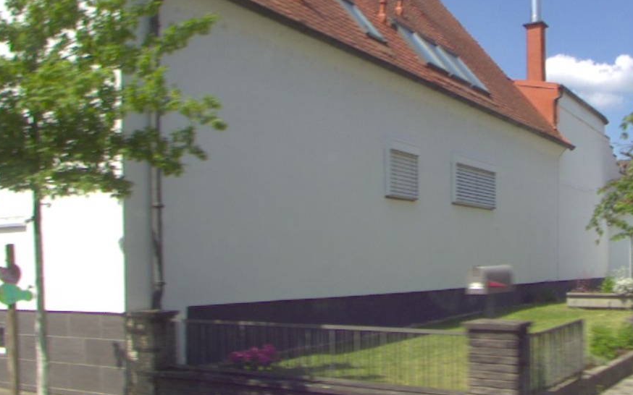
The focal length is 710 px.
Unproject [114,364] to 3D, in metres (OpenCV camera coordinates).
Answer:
(-2.22, 1.80, 8.08)

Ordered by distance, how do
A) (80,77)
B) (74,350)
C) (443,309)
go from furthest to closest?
(443,309) → (74,350) → (80,77)

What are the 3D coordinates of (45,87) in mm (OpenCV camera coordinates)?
(-2043, -793, 5842)

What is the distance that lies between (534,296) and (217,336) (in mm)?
10951

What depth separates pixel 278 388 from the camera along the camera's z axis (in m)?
6.66

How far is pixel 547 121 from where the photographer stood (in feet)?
66.3

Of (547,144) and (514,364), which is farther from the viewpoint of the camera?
(547,144)

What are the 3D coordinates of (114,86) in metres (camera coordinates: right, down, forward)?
(-1.59, -0.84, 6.04)

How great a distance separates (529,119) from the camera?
18.3 meters

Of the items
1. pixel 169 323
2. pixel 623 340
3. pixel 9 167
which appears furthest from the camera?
pixel 623 340

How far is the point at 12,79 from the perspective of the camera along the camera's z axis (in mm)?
5924

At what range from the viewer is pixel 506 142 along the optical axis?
1659 cm

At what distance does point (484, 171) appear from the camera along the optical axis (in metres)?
15.3

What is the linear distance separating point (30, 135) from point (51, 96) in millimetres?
588

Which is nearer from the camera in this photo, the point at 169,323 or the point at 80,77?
the point at 80,77

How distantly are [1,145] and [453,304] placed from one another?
1019 centimetres

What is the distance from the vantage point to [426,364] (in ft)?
27.3

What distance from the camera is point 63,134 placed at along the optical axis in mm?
6426

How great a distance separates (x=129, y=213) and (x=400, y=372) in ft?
11.3

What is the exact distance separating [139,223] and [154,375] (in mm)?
1638

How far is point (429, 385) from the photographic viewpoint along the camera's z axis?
21.5 feet

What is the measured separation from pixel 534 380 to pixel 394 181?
7.16 m

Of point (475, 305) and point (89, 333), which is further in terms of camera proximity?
point (475, 305)
